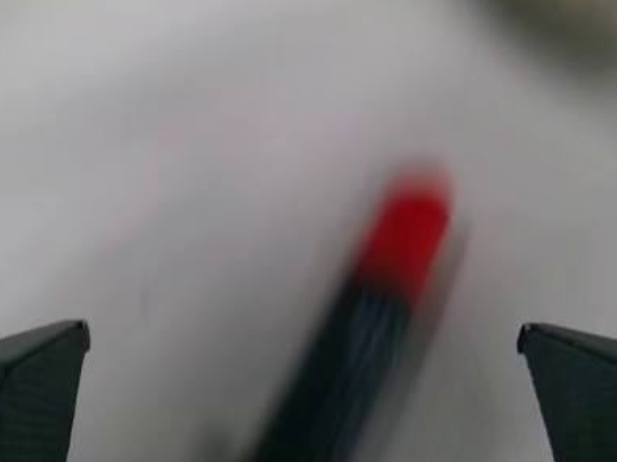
In camera coordinates, the surface at x=407, y=293 has a depth of thirteen centimetres.
The distance from the camera to the surface at x=322, y=233 is fifteen centimetres.
For the surface at x=310, y=338 versus the surface at x=338, y=454, closer to the camera is the surface at x=338, y=454.
The surface at x=246, y=399 sits thirteen centimetres from the camera.
Seen from the camera, the surface at x=377, y=271 lies at a depth of thirteen centimetres.
The z-distance from the camera to the surface at x=16, y=344 is eight centimetres.
